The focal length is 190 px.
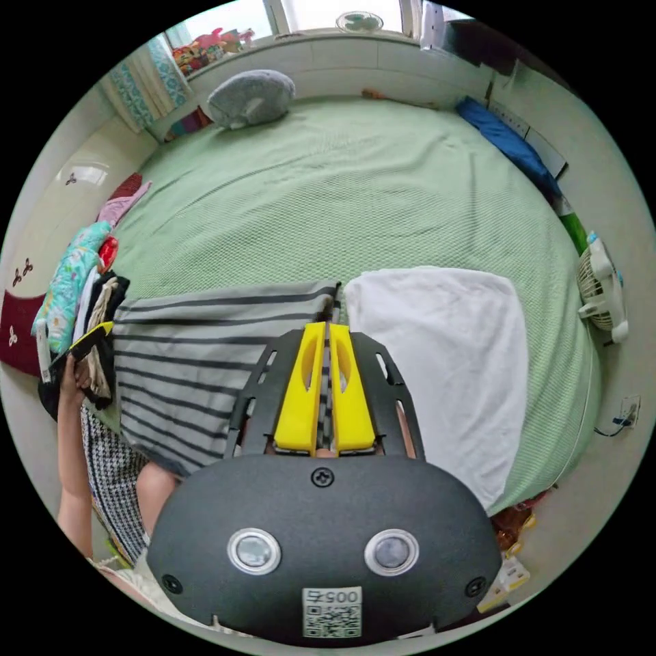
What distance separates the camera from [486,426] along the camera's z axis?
16.8 centimetres

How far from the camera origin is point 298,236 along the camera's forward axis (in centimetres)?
28.8

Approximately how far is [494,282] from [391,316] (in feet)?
0.508

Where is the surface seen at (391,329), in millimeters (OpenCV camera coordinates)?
(62, -2, 183)

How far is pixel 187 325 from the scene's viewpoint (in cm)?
27.1

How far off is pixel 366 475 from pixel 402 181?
44.5 centimetres

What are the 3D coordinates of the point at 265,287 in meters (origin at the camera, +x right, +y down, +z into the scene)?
(-0.097, -0.066, 0.271)

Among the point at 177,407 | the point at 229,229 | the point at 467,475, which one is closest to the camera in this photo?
the point at 467,475

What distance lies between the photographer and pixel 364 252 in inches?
10.38

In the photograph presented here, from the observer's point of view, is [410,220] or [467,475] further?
[410,220]

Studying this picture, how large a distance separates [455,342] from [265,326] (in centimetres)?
23.1

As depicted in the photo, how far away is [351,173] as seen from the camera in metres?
0.308

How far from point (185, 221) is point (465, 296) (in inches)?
22.62

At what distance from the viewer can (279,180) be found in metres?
0.332

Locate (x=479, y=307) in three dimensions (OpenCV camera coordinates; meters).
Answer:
(0.173, -0.028, 0.179)

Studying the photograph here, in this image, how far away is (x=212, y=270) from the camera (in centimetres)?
29.6

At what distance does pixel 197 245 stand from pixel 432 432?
492mm

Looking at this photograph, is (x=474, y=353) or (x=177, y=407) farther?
(x=177, y=407)

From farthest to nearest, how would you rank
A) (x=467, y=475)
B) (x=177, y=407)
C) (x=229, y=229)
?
(x=229, y=229)
(x=177, y=407)
(x=467, y=475)

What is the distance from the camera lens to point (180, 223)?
0.338 meters

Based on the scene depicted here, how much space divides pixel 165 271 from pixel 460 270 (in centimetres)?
53.2

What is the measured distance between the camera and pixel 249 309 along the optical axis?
0.267m
